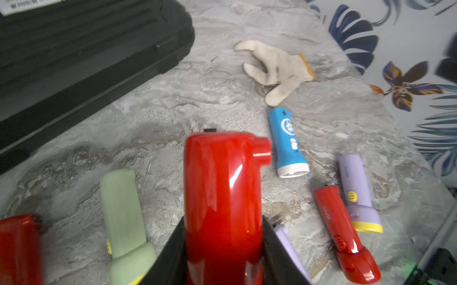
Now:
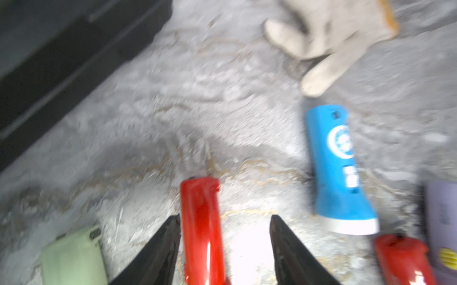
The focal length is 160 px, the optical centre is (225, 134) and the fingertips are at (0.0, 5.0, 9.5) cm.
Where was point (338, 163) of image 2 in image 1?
[287, 137]
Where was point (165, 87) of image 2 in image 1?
[183, 92]
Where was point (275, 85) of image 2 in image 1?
[250, 98]
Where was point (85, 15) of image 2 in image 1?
[155, 45]
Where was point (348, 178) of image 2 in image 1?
[292, 144]
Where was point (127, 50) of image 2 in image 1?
[162, 68]
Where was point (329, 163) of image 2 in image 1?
[282, 137]
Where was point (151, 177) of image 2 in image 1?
[171, 145]
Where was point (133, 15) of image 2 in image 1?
[175, 48]
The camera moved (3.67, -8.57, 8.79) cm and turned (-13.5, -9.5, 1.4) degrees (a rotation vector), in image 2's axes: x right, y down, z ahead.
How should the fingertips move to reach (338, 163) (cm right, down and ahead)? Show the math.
Match in image 1: (287, 137)
Lens distortion: small
Corrected for the turn = (287, 137) rotated by (13.5, 9.5, -1.4) degrees = (322, 95)
Shift in y = 95 - 163 = -68 px
Pixels from centre = 95 - 134 = -39 px
Depth = (focal length * move down - pixels from centre * move ahead) / shift = (160 * (-8.57) - (-39) * 8.79) / (-68) = (-1371.2 - (-342.81)) / (-68) = -1028.39 / (-68) = 15.1 cm
Right of the camera ≈ 10.7 cm
Down from the camera ≈ 2.5 cm
Offset = (right, down, depth) - fingertips = (10.7, 2.5, 15.1) - (0.0, 5.0, 9.5) = (10.7, -2.5, 5.6) cm
Would the fingertips close on that exact spot? no
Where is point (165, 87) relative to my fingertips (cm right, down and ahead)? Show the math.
Match in image 1: (183, 92)
Lens distortion: small
Corrected for the turn = (183, 92) rotated by (13.5, 9.5, -1.4) degrees = (206, 51)
Shift in x = 206 - 165 = 41 px
Pixels from centre = 206 - 225 = -19 px
Depth = (focal length * move right - pixels from centre * move ahead) / shift = (160 * 3.67 - (-19) * 8.79) / 41 = (587.2 - (-167.01)) / 41 = 754.21 / 41 = 18.4 cm
Right of the camera ≈ -6.8 cm
Down from the camera ≈ -5.1 cm
Offset = (right, down, depth) - fingertips = (-6.8, -5.1, 18.4) - (0.0, 5.0, 9.5) = (-6.8, -10.1, 8.9) cm
Would the fingertips close on that exact spot? no
